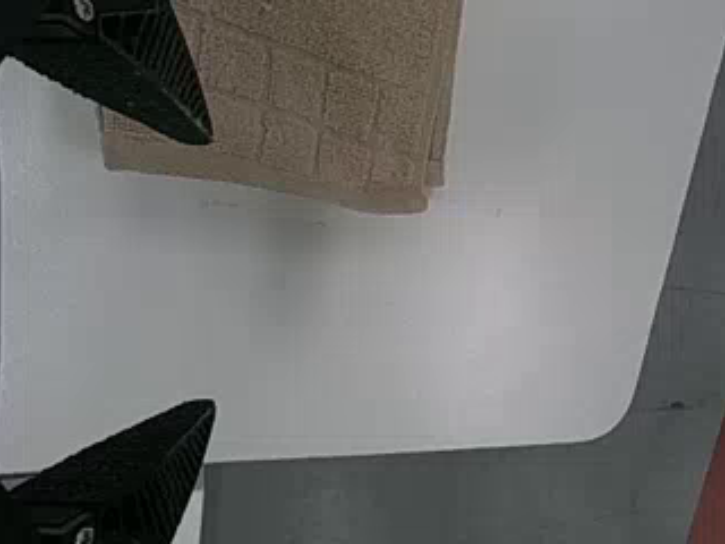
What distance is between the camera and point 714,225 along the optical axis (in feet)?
4.917

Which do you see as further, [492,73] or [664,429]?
[664,429]

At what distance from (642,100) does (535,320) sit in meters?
0.164

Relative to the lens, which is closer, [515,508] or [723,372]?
[515,508]

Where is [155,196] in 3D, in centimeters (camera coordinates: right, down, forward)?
(-9.5, -3.5, 23.6)

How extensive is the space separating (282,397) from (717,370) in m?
1.955

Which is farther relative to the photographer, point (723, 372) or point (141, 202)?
point (723, 372)

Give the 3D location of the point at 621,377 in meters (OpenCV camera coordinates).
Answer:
(0.199, 0.081, 0.358)

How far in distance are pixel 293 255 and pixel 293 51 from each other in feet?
0.326

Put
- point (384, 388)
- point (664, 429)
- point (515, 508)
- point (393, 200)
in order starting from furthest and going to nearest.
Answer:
point (664, 429)
point (515, 508)
point (384, 388)
point (393, 200)

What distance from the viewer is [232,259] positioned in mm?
253

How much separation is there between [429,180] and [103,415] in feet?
0.670

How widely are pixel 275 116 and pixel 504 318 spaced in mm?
185

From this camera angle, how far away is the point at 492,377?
32.0 cm

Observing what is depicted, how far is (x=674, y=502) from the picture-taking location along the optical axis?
5.765ft

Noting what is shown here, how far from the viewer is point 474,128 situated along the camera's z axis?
27.9 cm

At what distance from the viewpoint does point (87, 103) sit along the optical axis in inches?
8.68

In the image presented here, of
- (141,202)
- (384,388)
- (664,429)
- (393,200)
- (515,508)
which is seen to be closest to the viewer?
(141,202)

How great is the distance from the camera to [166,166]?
22.7 centimetres

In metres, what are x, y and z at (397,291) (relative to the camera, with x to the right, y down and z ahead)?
(0.021, 0.011, 0.286)

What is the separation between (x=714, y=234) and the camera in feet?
4.946

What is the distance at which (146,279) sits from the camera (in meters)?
0.242

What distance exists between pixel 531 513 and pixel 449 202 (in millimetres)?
1545
